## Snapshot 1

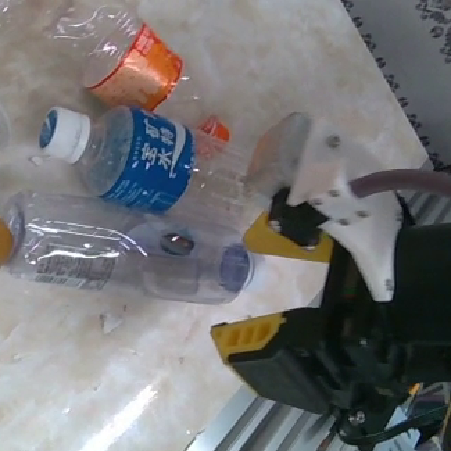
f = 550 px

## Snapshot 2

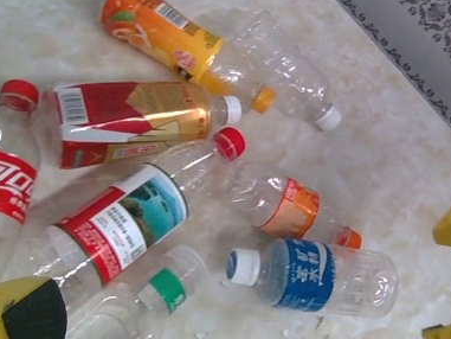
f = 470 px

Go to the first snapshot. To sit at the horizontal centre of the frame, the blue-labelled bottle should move right.
